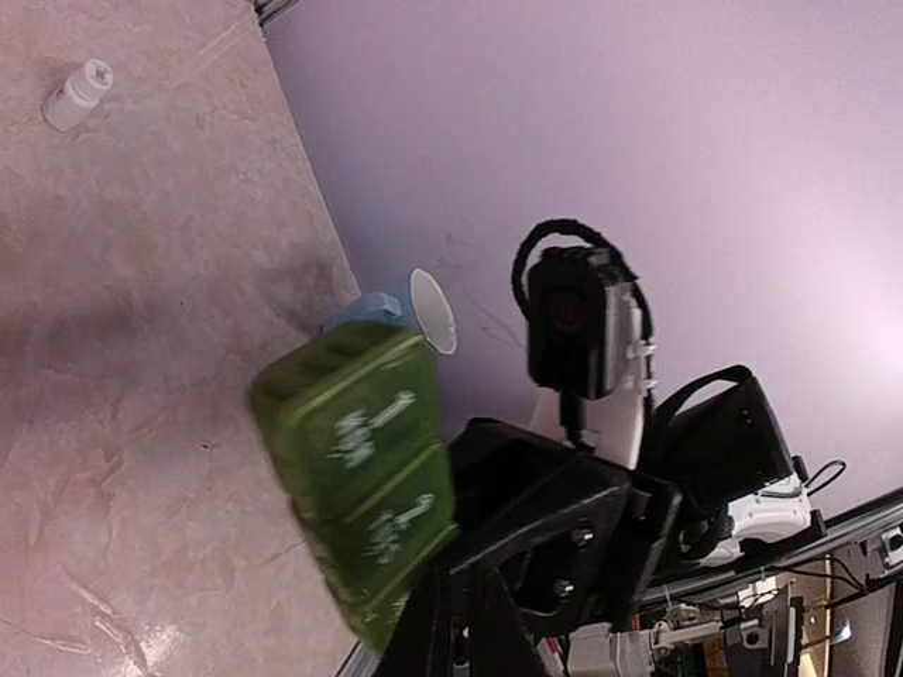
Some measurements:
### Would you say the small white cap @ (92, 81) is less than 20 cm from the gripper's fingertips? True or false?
false

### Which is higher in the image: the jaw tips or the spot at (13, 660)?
the jaw tips

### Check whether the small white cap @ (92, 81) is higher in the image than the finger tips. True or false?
true

